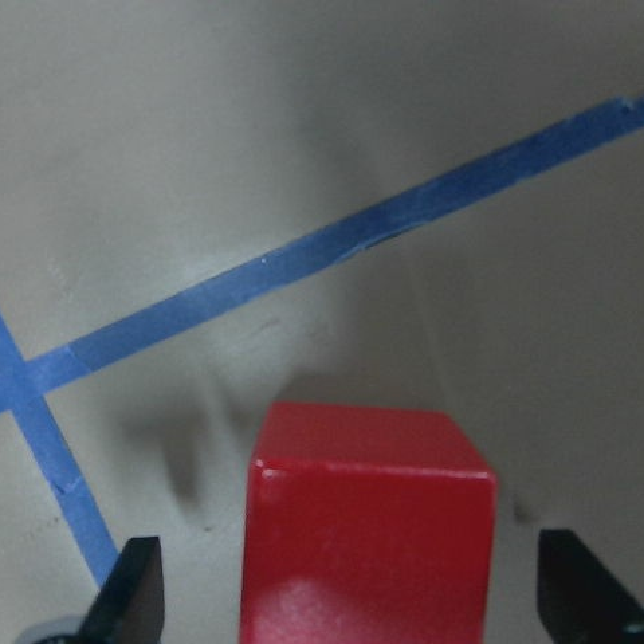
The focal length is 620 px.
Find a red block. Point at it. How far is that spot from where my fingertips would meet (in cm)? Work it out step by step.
Where the fingertips would meet: pixel (345, 547), depth ≈ 16.0 cm
Red block: pixel (373, 530), depth ≈ 12.1 cm
Ahead = object depth - fingertip depth = 12.1 - 16.0 = -3.9 cm
Right of the fingertips ≈ 0.2 cm
Down from the fingertips ≈ -1.7 cm
Total distance = sqrt(ahead^2 + right^2 + down^2) = sqrt((-3.9)^2 + 0.2^2 + (-1.7)^2) = 4.3 cm
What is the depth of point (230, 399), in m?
0.171
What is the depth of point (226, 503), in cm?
17.5
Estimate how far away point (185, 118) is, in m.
0.163
